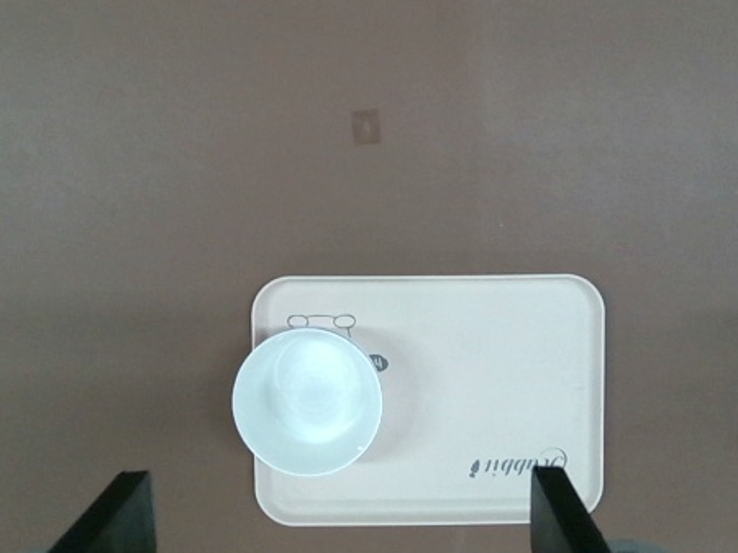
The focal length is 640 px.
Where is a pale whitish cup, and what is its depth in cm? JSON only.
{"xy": [305, 397], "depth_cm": 54.4}
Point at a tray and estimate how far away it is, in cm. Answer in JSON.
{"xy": [487, 363], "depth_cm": 55.9}
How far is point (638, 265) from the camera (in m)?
0.557
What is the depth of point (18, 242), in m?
0.557
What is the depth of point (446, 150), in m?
0.553
